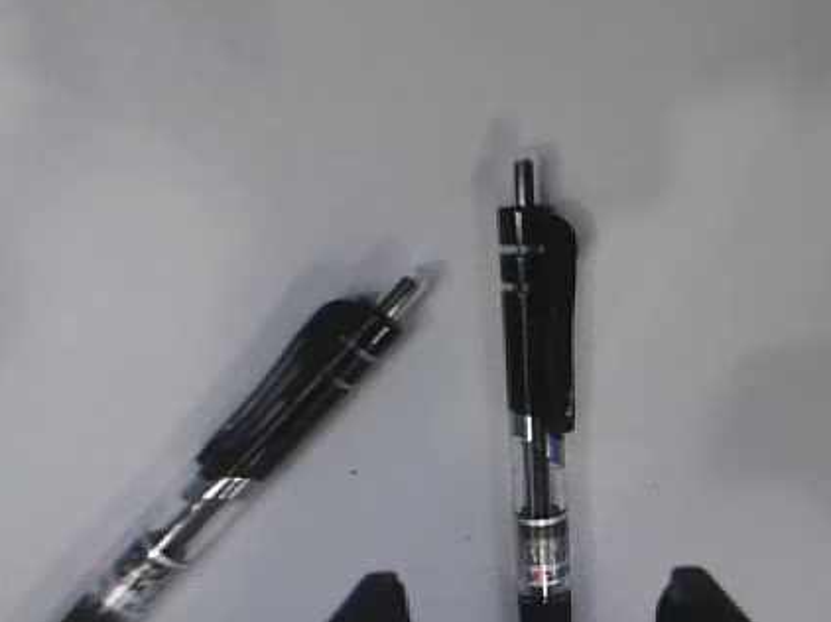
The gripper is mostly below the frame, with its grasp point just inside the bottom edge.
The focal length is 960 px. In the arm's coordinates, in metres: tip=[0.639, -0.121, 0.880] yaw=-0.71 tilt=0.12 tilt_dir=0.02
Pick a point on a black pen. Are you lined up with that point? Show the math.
Black pen: pixel (536, 237)
Spot straight below the gripper: (481, 372)
Error right in the image ≈ 0.012 m
Error up in the image ≈ 0.029 m
Image right, in the arm's axes = (cos(yaw), sin(yaw)) = (cos(-0.71), sin(-0.71)) = (0.758, -0.652)
Image up, in the arm's axes = (-sin(yaw), cos(yaw)) = (0.652, 0.758)
Move = error right × image right + error up × image up = 0.012 × (0.758, -0.652) + 0.029 × (0.652, 0.758) = (0.028, 0.014) m
Target = tip + move = (0.639, -0.121) + (0.028, 0.014) = (0.667, -0.107) m
Length of the move = √(0.028² + 0.014²) = 0.031 m
Lined up (within 0.02 m)? 0.031 ≥ 0.02, so no
